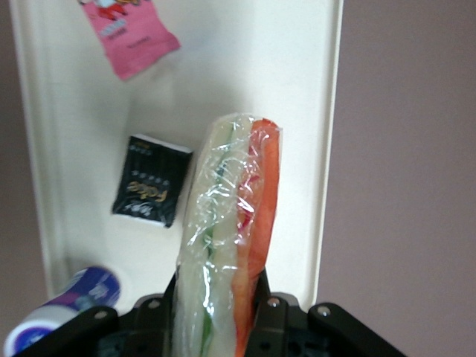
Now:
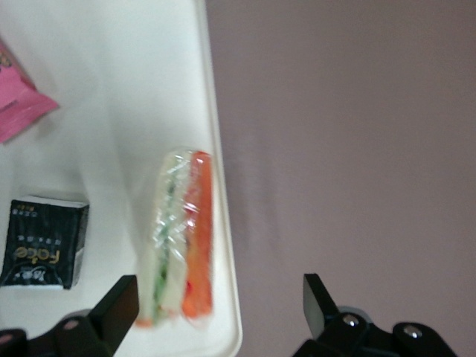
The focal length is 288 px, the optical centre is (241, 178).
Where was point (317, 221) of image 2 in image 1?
[415, 205]
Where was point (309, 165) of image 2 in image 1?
[420, 145]
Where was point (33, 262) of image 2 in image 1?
[141, 198]
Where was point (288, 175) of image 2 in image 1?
[396, 153]
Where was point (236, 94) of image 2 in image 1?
[360, 56]
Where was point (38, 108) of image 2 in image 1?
[163, 47]
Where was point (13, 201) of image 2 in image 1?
[131, 138]
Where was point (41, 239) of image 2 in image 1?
[152, 177]
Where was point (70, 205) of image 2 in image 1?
[179, 149]
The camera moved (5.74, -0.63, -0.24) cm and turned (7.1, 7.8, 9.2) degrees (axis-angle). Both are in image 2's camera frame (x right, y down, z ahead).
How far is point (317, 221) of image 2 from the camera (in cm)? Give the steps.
In image 1: (415, 205)
Lens distortion: small
Without the rotation = (415, 205) rotated by (-7.1, -7.8, -9.2) degrees = (372, 215)
Shift in x = 372 − 317 = 55 px
Pixels from centre = 372 − 241 = 131 px
Depth = (focal length × move right − pixels from centre × move ahead) ÷ shift = (288 × 5.74 − 131 × (-0.24)) ÷ 55 = (1653.12 − (-31.44)) ÷ 55 = 1684.56 ÷ 55 = 30.6 cm
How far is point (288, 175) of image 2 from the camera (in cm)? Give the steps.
In image 1: (396, 153)
Lens distortion: small
Without the rotation = (396, 153) rotated by (-7.1, -7.8, -9.2) degrees = (345, 169)
Shift in x = 345 − 288 = 57 px
Pixels from centre = 345 − 241 = 104 px
Depth = (focal length × move right − pixels from centre × move ahead) ÷ shift = (288 × 5.74 − 104 × (-0.24)) ÷ 57 = (1653.12 − (-24.96)) ÷ 57 = 1678.08 ÷ 57 = 29.4 cm
